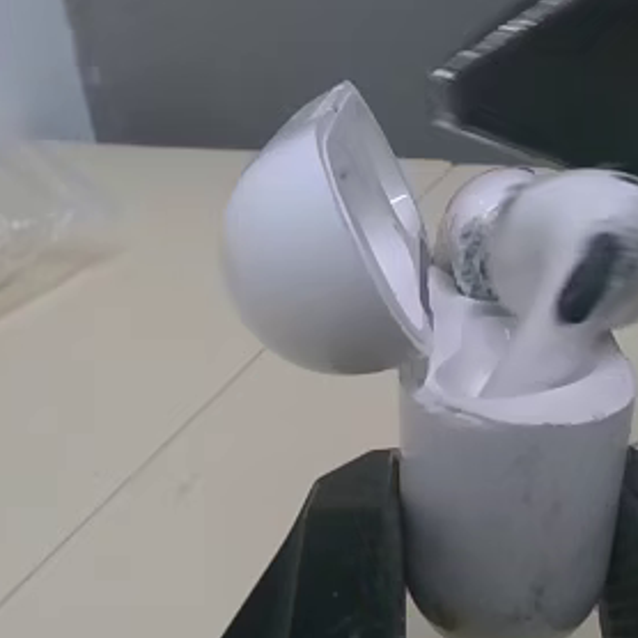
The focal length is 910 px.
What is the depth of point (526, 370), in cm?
7.2
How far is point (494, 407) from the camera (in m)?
0.07
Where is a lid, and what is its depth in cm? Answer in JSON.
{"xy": [324, 253], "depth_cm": 7.0}
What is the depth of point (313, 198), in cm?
7.0
